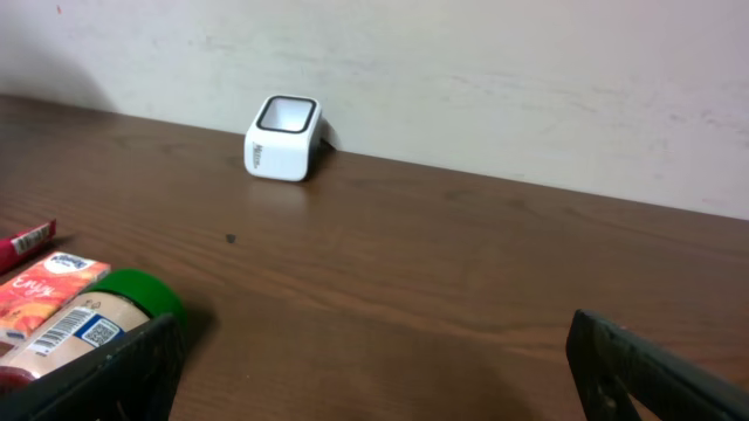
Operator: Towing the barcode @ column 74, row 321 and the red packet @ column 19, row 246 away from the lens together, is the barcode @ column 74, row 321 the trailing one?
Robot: Yes.
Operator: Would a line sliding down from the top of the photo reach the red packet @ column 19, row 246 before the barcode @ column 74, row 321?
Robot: Yes.
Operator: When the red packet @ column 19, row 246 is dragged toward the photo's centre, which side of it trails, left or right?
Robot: Left.
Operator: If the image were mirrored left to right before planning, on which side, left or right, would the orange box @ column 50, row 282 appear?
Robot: Right.
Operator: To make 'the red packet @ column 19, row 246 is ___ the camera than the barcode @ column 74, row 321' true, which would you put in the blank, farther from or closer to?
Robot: Farther from.
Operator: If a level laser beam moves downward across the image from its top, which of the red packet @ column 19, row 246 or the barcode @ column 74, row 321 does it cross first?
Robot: The red packet.
